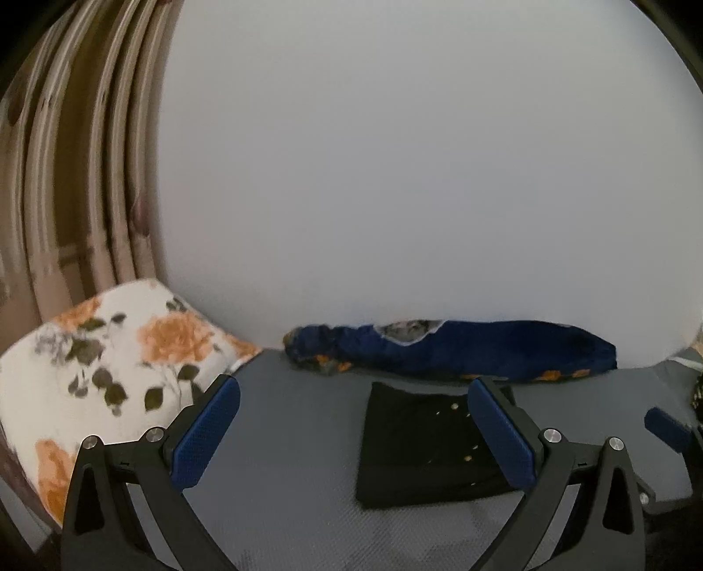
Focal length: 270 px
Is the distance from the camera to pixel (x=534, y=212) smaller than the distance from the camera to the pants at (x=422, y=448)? No.
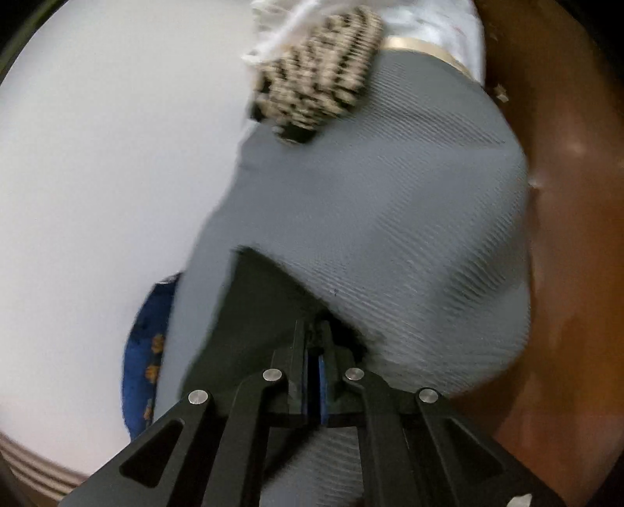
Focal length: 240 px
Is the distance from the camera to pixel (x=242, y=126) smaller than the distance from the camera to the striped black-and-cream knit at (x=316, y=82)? No.
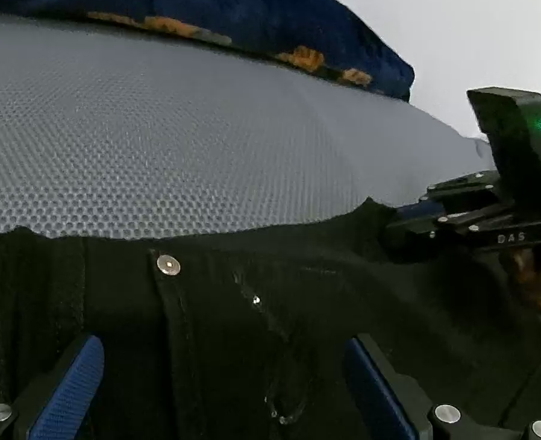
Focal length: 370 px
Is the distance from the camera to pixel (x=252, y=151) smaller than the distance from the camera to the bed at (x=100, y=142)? No.
